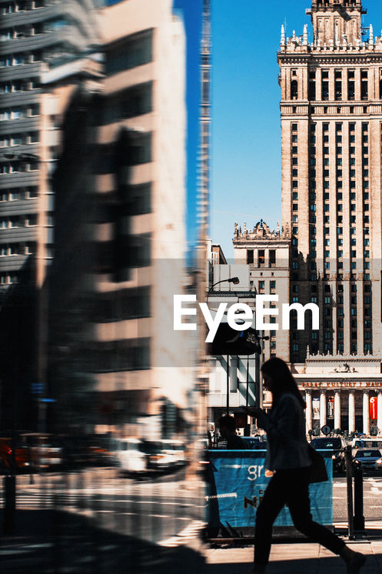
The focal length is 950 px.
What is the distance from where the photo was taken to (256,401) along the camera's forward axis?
20305mm

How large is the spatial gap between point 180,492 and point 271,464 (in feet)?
16.4

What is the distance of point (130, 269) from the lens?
2.26 m

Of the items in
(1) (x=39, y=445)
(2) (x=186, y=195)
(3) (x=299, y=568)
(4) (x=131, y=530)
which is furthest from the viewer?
(3) (x=299, y=568)

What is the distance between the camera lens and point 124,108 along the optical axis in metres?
2.22

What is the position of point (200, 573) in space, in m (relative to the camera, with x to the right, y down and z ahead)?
(0.03, 0.87, 2.88)

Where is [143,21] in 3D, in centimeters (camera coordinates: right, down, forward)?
(-12, -65, 237)

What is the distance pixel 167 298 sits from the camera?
99.5 inches

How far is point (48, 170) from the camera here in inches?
72.3

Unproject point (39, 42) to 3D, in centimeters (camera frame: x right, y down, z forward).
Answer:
(-28, -45, 178)

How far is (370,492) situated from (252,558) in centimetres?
1475

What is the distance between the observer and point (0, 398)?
1.59 metres

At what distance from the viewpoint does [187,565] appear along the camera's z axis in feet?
8.87

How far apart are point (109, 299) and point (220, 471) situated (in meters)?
8.17

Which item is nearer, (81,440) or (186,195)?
(81,440)

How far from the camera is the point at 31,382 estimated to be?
172cm

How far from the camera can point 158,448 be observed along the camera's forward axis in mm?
2461

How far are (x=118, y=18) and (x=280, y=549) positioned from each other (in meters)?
8.56

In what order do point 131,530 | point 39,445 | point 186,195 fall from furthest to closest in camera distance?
point 186,195
point 131,530
point 39,445

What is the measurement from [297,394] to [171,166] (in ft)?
18.1

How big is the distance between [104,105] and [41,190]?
0.40 meters

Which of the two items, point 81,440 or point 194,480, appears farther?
point 194,480
